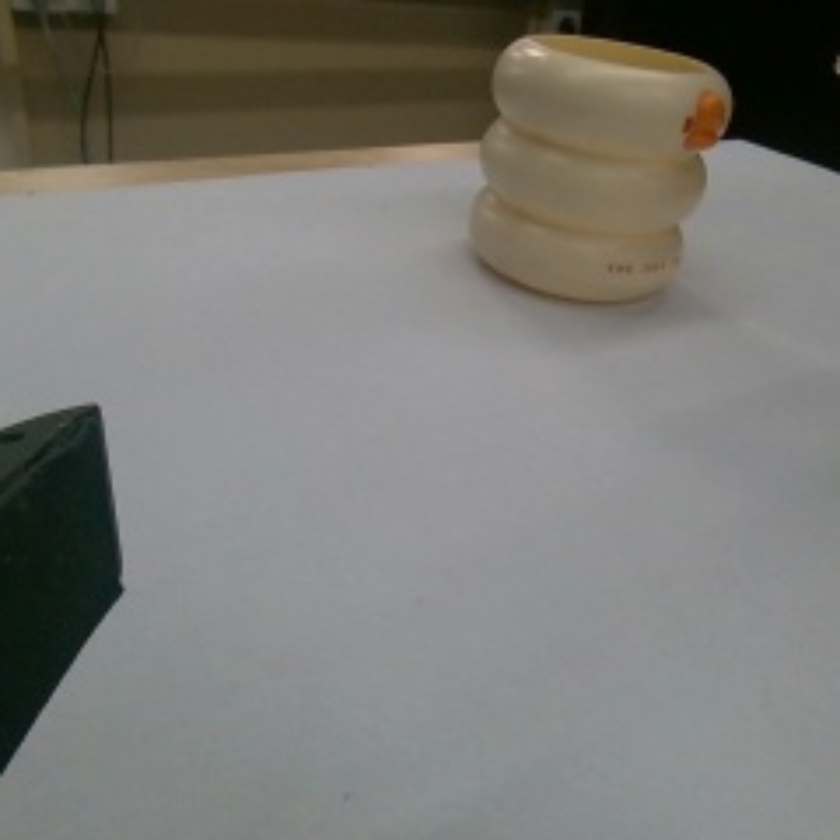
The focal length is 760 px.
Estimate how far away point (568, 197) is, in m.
0.317
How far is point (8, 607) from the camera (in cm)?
6.8
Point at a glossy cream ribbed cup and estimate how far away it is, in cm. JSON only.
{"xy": [614, 106], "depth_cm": 29.4}
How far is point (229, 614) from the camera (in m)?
0.178
